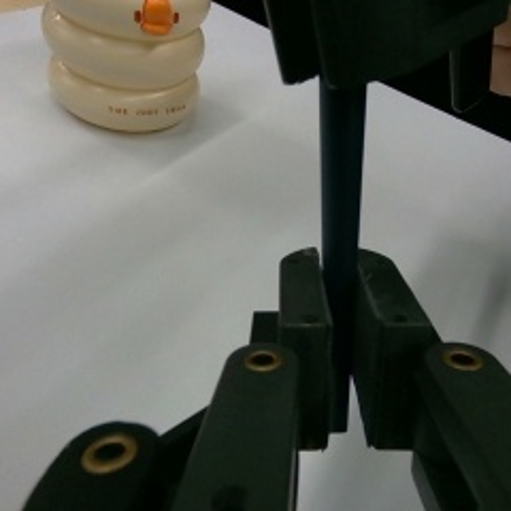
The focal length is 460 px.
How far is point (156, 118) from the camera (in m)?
0.307
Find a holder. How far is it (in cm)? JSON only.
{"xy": [126, 64], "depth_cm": 27.6}
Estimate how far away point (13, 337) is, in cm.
19.7
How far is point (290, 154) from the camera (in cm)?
35.1
